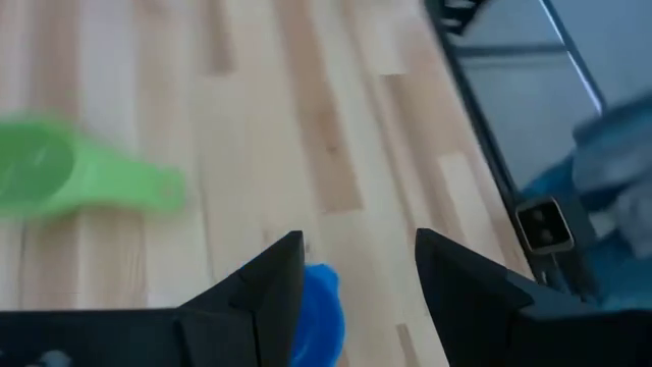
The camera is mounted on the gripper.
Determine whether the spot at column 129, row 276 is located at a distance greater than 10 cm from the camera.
yes
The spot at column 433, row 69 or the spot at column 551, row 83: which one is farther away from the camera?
the spot at column 551, row 83
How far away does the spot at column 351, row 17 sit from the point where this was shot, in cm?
about 37.3 cm
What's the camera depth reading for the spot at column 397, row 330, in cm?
about 26.0 cm
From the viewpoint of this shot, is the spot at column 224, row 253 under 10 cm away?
no
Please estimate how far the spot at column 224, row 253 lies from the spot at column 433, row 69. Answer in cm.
about 29.1 cm
